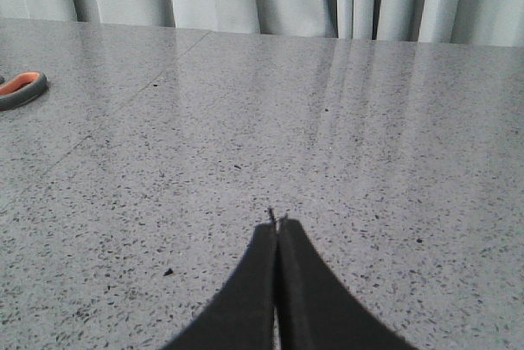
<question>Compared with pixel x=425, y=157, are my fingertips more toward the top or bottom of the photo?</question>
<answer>Bottom.</answer>
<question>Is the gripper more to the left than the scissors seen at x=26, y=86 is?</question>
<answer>No</answer>
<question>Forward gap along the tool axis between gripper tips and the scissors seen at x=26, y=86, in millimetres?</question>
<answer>317 millimetres forward.</answer>
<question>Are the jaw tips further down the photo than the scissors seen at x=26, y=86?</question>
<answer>Yes.</answer>
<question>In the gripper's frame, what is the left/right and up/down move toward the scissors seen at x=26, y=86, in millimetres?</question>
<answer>246 millimetres left, 29 millimetres down.</answer>
